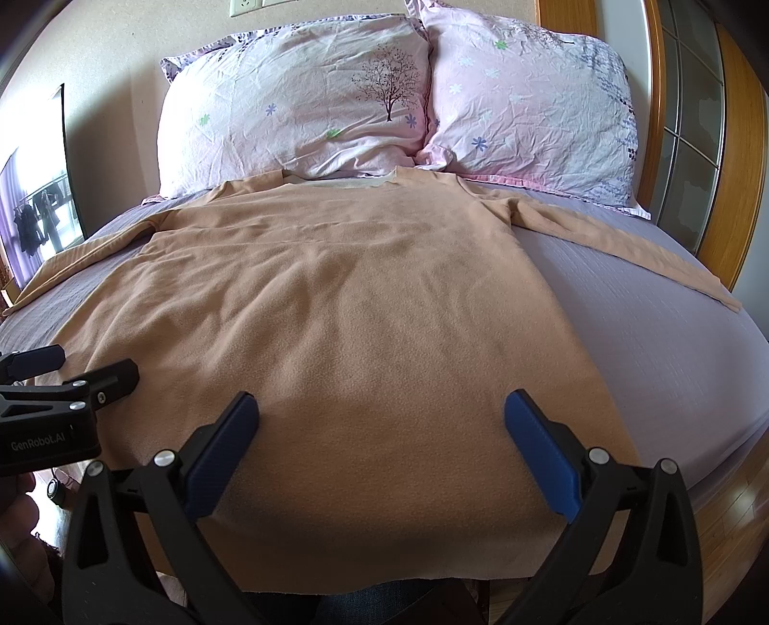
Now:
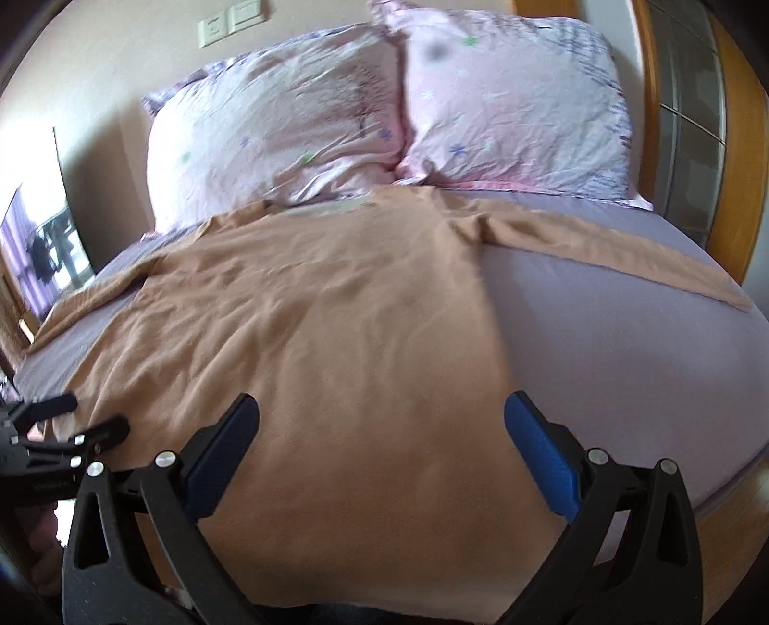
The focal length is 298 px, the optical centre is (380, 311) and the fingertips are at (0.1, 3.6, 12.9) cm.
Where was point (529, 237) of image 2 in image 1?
[553, 223]
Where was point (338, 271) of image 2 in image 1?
[380, 232]
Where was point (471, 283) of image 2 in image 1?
[515, 252]
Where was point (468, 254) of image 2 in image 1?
[506, 228]
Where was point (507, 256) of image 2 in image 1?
[534, 238]
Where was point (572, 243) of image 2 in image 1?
[589, 234]
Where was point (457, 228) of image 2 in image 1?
[489, 207]
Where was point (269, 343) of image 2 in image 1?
[322, 287]
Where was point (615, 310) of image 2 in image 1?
[634, 290]
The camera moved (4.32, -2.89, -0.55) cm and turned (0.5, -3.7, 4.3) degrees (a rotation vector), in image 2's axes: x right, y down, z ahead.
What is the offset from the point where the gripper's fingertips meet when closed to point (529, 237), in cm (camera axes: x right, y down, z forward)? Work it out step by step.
Same point in image 1: (553, 223)
Lens distortion: too large to triangulate
Estimated depth ≈ 24.4 cm
Right of the camera ≈ 13.8 cm
Down from the camera ≈ -6.9 cm
Offset = (right, down, depth) − fingertips = (13.8, -6.9, 24.4) − (0.1, 3.6, 12.9) = (13.7, -10.5, 11.5) cm
Between the fingers? no
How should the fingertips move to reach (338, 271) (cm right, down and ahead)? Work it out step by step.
Same point in image 1: (380, 232)
Lens distortion: small
With the camera's turn undone = (380, 232) rotated by (-0.5, 3.7, -4.3) degrees = (393, 234)
Shift in x = 393 − 338 = 55 px
Pixels from centre = 393 − 380 = 13 px
Depth = (focal length × move right − pixels from centre × move ahead) ÷ shift = (298 × 4.32 − 13 × (-0.55)) ÷ 55 = (1287.36 − (-7.15)) ÷ 55 = 1294.51 ÷ 55 = 23.5 cm
Right of the camera ≈ -3.4 cm
Down from the camera ≈ -3.3 cm
Offset = (right, down, depth) − fingertips = (-3.4, -3.3, 23.5) − (0.1, 3.6, 12.9) = (-3.5, -6.9, 10.6) cm
Between the fingers? no
